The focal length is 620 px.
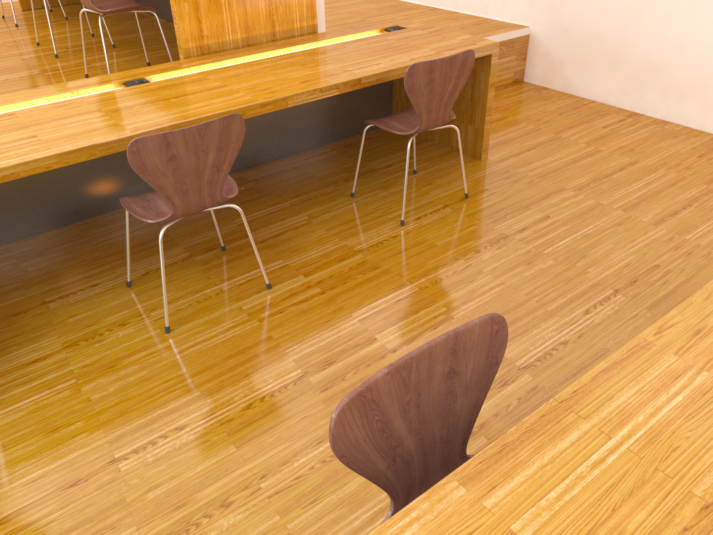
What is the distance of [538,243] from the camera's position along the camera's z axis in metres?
2.58

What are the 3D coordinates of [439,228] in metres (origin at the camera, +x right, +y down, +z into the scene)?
(0.36, -0.17, 2.70)

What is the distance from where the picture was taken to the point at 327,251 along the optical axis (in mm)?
2562

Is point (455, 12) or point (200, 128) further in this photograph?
point (455, 12)

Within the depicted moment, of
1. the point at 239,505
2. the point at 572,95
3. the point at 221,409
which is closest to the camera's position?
the point at 239,505

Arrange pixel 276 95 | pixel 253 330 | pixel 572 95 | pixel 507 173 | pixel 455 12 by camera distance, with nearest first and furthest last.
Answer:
1. pixel 253 330
2. pixel 276 95
3. pixel 507 173
4. pixel 572 95
5. pixel 455 12

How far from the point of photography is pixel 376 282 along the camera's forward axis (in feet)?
7.76

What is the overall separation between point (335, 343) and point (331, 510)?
0.64 meters

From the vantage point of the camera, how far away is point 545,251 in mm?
2529

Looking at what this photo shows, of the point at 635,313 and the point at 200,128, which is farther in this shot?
the point at 635,313

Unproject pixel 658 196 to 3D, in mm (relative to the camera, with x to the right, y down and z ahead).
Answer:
(1423, -333, 2912)

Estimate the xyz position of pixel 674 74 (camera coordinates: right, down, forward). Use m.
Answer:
(1.86, -1.13, 3.61)

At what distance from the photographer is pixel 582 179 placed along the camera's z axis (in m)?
3.08

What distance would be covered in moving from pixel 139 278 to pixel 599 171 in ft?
7.50

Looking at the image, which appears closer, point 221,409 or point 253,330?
point 221,409

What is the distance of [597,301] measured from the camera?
7.35 ft

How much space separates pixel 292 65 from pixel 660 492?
2323 mm

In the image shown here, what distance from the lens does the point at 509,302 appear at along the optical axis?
2.24 m

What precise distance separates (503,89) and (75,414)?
352 cm

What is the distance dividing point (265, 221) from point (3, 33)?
3.00m

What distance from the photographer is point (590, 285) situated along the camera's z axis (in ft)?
7.62

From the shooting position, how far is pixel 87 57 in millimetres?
3791

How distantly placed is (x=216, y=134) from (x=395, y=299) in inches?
33.9
